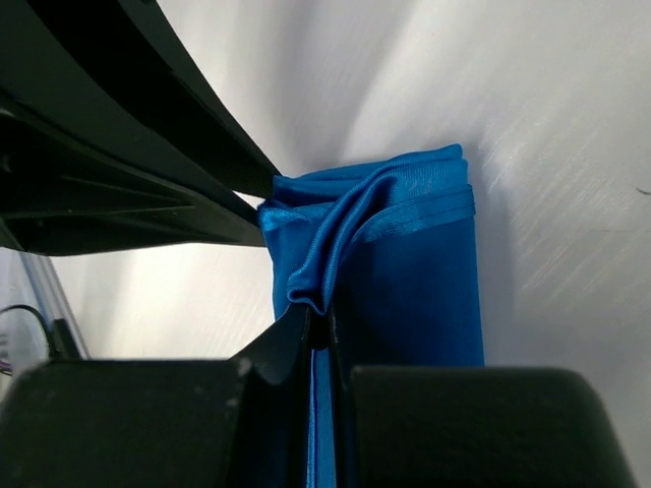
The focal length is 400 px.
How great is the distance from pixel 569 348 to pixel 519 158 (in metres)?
0.052

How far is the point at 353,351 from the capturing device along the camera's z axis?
83 millimetres

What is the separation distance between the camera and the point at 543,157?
0.104 metres

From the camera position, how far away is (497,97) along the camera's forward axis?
11.1 cm

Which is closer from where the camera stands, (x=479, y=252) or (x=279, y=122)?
(x=479, y=252)

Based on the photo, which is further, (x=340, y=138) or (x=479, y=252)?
(x=340, y=138)

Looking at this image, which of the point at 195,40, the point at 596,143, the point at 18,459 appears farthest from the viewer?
the point at 195,40

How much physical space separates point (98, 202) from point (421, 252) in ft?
0.302

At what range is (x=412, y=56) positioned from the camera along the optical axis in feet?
0.417

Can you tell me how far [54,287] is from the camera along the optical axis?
43.9cm

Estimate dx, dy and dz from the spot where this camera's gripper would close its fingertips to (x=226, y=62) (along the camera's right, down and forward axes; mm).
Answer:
(-46, -107, 44)

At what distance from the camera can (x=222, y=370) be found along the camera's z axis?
3.5cm

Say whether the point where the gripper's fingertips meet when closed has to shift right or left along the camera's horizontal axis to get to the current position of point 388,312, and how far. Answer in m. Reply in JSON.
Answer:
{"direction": "right", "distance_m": 0.021}

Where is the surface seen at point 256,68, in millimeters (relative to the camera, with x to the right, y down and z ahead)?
(-32, -79, 179)

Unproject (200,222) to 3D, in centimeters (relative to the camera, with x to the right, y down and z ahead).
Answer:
(-4.1, -0.7, 12.8)

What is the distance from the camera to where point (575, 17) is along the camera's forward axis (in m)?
0.097

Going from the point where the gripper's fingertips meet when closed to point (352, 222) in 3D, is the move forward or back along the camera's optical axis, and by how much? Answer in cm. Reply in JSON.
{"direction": "back", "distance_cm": 3.2}

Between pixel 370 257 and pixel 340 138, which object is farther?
pixel 340 138

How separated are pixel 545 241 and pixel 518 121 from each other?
0.033 metres

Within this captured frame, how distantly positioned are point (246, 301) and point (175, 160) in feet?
0.348

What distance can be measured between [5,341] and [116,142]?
0.699 meters

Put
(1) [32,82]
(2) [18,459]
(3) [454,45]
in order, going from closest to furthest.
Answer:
(2) [18,459] → (1) [32,82] → (3) [454,45]

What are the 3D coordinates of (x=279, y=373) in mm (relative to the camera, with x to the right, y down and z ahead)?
(-8, 22, 68)

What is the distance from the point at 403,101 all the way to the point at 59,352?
445 mm

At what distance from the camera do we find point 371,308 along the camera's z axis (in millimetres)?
120

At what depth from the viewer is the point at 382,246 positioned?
11.7 cm

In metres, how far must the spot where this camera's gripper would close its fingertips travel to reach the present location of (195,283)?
0.111
